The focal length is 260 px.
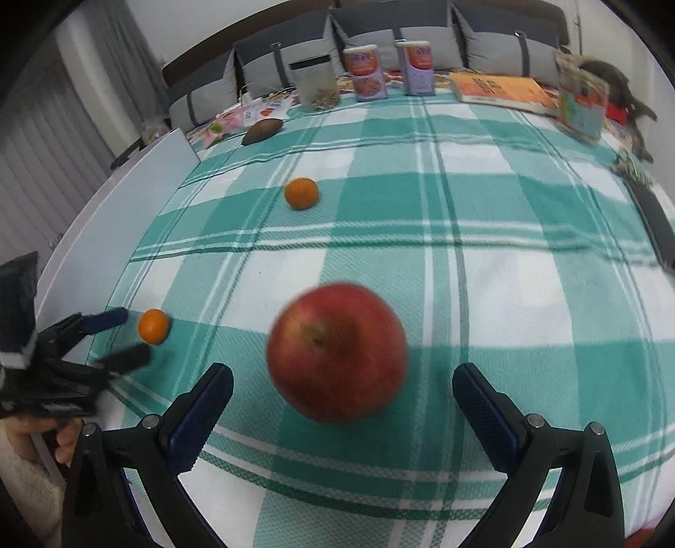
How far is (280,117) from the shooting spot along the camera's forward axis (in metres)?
0.448

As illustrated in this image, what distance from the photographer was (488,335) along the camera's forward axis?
0.441 ft

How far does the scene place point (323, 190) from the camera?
0.250m

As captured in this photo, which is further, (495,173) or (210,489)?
(495,173)

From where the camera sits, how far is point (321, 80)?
0.380 metres

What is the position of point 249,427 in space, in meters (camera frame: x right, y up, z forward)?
(-0.056, -0.085, 0.137)

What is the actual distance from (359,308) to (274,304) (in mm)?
99

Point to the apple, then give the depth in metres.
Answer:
(338, 352), 0.094 metres

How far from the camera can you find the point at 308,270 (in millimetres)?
195

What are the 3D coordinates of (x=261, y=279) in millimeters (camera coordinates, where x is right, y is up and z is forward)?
(-64, 9, 202)

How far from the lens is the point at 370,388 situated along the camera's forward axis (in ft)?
0.303

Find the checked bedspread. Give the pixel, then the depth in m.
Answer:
(506, 295), 0.144 m

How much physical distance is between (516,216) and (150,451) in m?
0.260

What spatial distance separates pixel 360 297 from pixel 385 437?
0.250 ft

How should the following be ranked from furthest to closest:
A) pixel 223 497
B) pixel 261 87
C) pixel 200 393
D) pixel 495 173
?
pixel 261 87
pixel 495 173
pixel 223 497
pixel 200 393

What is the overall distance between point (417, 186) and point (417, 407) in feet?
0.615

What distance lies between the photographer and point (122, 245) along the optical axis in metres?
0.288

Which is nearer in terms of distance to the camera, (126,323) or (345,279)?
(345,279)

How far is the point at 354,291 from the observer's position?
0.111 m
